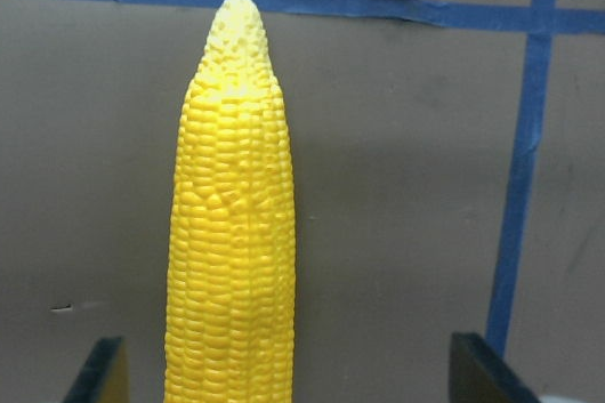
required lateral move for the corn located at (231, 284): Left
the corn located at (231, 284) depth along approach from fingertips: 0.027 m
